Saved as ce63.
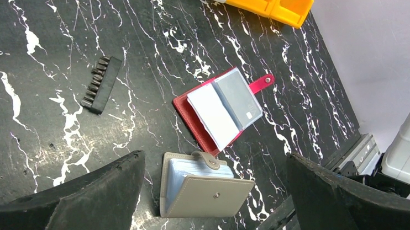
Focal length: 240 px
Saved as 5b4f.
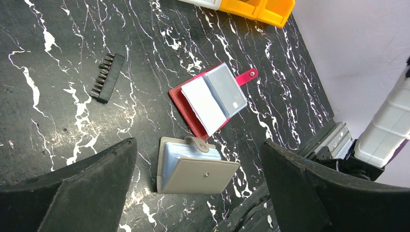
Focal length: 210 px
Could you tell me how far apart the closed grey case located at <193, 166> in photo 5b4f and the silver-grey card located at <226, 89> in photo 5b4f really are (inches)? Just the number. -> 7.1
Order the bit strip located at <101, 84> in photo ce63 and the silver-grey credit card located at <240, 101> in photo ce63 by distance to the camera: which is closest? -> bit strip
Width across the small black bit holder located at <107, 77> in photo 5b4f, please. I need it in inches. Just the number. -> 1.0
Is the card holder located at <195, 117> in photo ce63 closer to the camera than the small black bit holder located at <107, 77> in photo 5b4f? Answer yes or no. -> no
